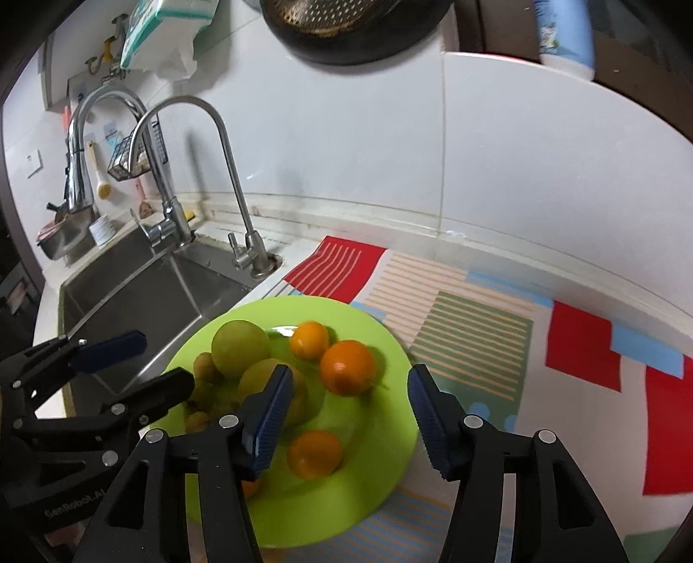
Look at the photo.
Please tell me the depth of the spot at column 216, row 94 as seen from the camera. Give it in m. That's 0.313 metres.
Which one is farther, camera-wise: the orange located at column 346, row 367 or the lime green plate located at column 380, row 338? It would be the lime green plate.
Next: the spot at column 334, row 165 or the spot at column 154, row 269, which is closer to the camera? Looks like the spot at column 334, row 165.
does the spot at column 440, row 137 sit further than 0.1 metres away from the lens
Reply YES or NO. YES
Tell me how far into the scene the spot at column 201, row 417 sits, measured from the camera. Give it in m. The spot at column 201, row 417 sits about 0.160 metres away.
Looking at this photo, what's the depth of the spot at column 258, row 452 (m)? It's roughly 0.067 metres from the lens.
